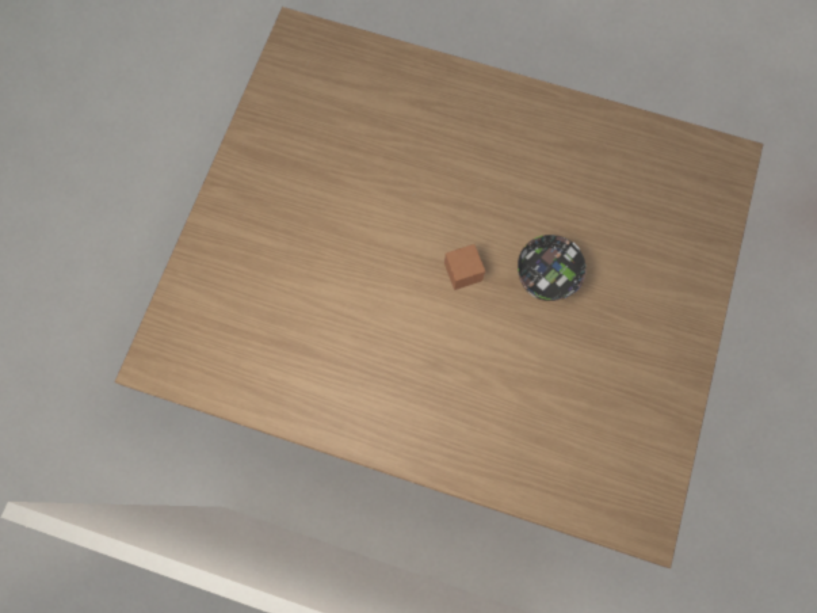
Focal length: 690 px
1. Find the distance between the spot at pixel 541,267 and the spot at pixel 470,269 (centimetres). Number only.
12.2
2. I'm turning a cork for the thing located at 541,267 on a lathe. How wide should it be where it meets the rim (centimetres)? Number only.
10.1
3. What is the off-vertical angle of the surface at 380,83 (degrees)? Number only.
90
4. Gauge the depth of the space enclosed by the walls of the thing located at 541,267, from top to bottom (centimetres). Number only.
3.2
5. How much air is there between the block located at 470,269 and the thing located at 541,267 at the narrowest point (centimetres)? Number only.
5.0
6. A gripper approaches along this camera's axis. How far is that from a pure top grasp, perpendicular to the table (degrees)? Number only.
17
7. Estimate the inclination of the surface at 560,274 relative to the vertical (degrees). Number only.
90
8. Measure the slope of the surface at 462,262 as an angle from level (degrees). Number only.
0
